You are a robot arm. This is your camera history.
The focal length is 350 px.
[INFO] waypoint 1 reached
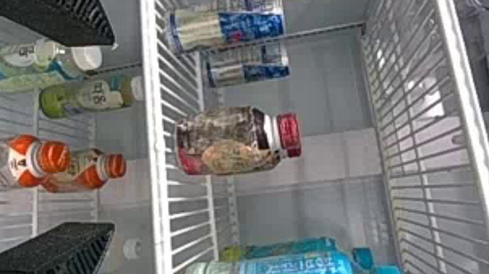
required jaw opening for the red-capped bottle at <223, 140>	6.8 cm
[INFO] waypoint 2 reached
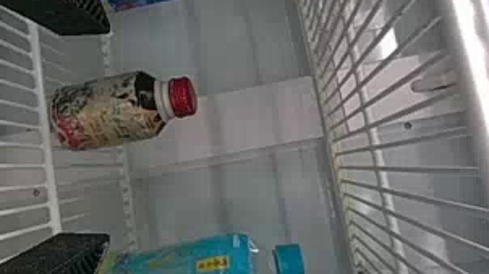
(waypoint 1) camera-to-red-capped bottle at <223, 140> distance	36.0 cm
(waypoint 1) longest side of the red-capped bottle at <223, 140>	13.0 cm
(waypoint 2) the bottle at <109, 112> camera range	31.6 cm
